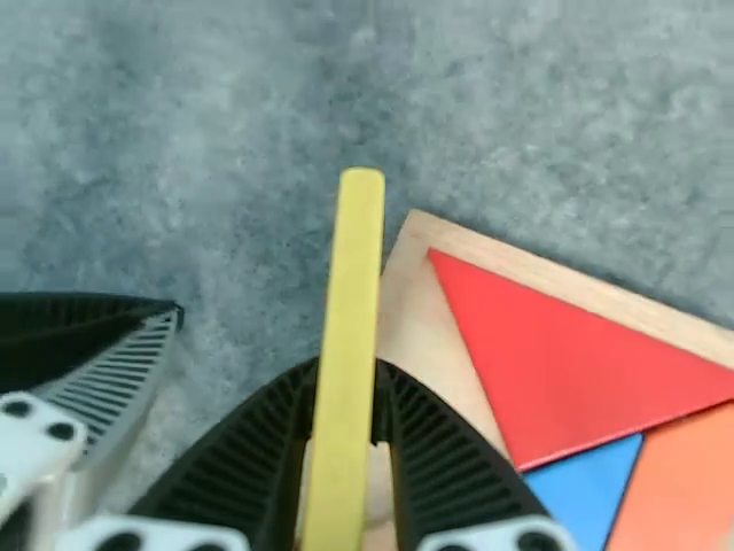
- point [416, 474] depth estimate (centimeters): 8.8
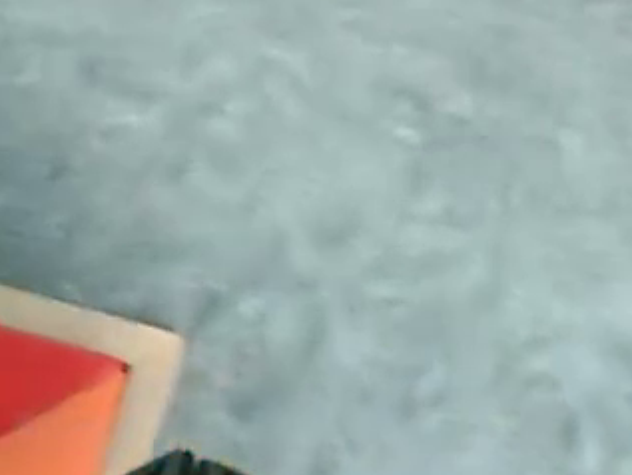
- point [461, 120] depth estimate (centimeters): 25.3
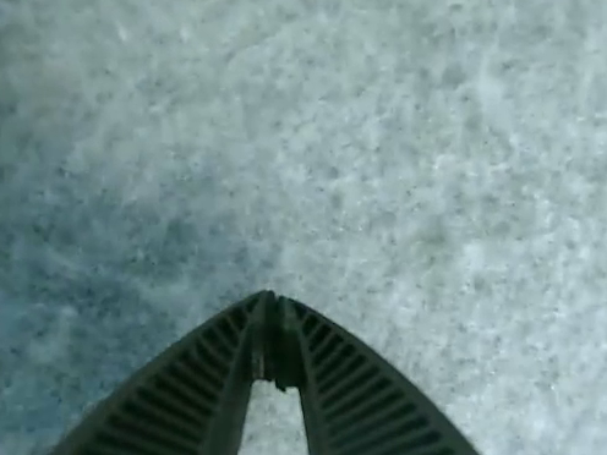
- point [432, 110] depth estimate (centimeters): 14.3
